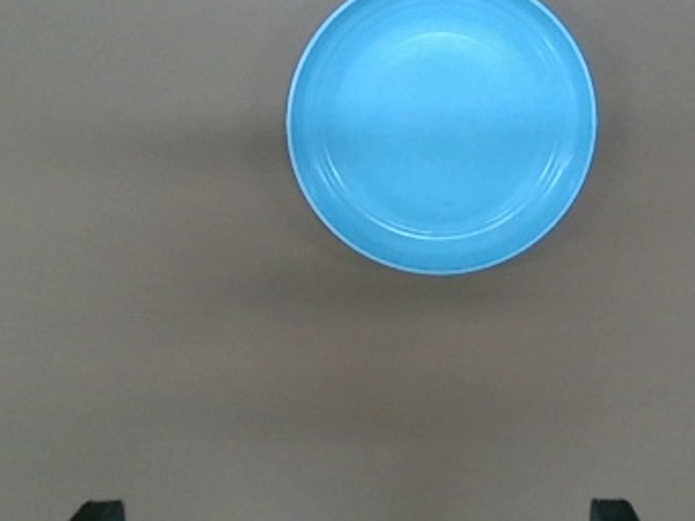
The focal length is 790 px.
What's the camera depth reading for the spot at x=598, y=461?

59.8 centimeters

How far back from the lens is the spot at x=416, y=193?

52.7 centimeters

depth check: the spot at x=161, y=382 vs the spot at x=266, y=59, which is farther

the spot at x=161, y=382

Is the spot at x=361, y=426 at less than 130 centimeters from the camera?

yes

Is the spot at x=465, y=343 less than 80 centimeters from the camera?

yes

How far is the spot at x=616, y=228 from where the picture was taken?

53.3 centimeters

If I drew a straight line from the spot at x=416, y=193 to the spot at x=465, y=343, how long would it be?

12.0 centimeters

